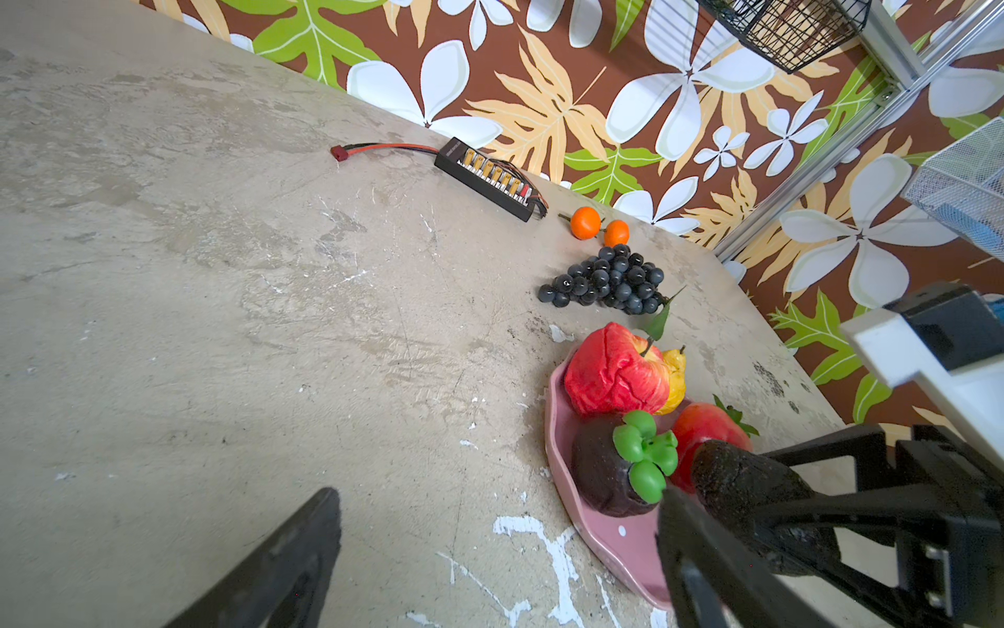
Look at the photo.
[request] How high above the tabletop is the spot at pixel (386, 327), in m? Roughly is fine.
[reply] Its height is 0.00 meters.
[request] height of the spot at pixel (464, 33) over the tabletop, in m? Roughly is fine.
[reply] Its height is 0.11 meters.
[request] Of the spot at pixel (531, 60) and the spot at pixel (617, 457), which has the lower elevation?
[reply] The spot at pixel (617, 457) is lower.
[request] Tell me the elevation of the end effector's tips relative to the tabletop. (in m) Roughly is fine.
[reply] I'd estimate 0.12 meters.
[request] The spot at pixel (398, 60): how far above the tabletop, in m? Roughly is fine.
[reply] Its height is 0.05 meters.
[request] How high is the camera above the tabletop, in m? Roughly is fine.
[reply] The camera is at 0.21 meters.
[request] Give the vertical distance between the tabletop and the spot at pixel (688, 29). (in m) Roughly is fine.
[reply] Its height is 0.25 meters.
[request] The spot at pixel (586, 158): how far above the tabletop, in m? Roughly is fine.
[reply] It's 0.04 meters up.
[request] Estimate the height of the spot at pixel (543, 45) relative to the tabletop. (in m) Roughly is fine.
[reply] It's 0.14 meters up.
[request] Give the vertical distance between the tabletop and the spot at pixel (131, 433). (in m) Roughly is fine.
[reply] Its height is 0.00 meters.
